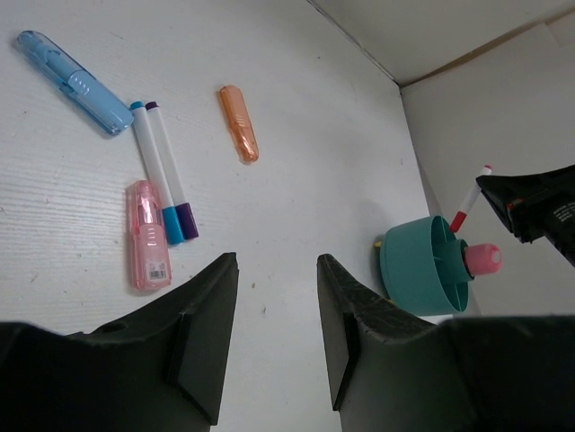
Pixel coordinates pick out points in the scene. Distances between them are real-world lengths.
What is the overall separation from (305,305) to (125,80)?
283mm

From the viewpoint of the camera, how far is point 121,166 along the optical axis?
27.3 centimetres

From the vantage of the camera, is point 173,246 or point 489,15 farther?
point 489,15

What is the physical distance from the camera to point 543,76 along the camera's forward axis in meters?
0.78

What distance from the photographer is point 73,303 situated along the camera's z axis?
22.4cm

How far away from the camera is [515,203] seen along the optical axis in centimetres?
42.5

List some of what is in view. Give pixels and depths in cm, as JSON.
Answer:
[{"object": "orange eraser", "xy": [238, 135], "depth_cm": 37.5}, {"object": "light blue eraser", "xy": [72, 79], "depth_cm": 24.8}, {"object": "pink eraser", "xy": [148, 236], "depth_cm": 26.3}, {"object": "cup", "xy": [418, 266], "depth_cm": 48.1}]

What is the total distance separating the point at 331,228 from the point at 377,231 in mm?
136

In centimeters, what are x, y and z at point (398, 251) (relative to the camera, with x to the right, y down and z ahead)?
(15.7, 4.4, 50.7)

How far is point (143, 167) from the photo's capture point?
287mm

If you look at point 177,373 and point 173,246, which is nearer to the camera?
point 177,373

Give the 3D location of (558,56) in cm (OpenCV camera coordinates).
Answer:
(59.2, -36.3, 76.8)

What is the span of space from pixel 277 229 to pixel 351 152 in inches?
10.11

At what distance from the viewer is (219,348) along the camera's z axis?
0.11 meters

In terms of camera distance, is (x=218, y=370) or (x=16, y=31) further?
(x=16, y=31)

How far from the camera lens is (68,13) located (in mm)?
272

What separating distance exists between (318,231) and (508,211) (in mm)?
236

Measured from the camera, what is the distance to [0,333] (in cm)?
3.4
